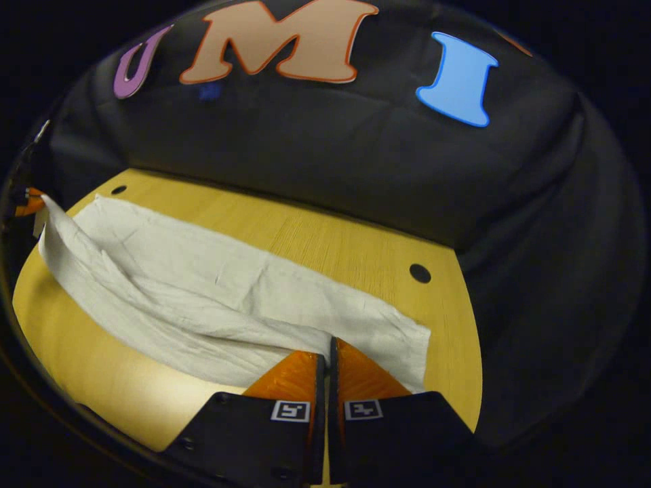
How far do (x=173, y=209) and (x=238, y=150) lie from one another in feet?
0.671

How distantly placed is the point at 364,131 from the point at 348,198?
0.539ft

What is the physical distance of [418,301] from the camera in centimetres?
37.0

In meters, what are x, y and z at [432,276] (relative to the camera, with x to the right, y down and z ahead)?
(0.239, 0.081, 0.435)

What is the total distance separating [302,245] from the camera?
395 millimetres

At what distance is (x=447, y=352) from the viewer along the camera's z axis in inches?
11.42

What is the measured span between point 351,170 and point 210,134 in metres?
0.250

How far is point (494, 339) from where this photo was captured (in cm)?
43.1

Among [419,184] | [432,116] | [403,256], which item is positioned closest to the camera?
[432,116]

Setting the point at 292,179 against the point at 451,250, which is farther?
the point at 451,250

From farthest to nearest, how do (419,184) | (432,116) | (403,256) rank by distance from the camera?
(403,256)
(419,184)
(432,116)

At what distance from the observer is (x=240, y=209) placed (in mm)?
426

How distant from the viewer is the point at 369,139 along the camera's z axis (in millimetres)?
268

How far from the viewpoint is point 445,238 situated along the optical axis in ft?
1.546

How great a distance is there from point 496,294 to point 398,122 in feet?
1.795

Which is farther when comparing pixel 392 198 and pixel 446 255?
pixel 446 255

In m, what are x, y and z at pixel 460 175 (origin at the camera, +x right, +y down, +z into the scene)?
(0.220, -0.127, 0.288)

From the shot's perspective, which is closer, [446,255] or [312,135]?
[312,135]

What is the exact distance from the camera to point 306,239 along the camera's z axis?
41.3cm

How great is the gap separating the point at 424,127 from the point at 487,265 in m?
0.450

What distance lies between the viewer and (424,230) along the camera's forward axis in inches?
18.09

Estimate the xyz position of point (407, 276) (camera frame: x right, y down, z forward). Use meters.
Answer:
(0.168, 0.076, 0.418)

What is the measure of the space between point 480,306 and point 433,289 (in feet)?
0.882
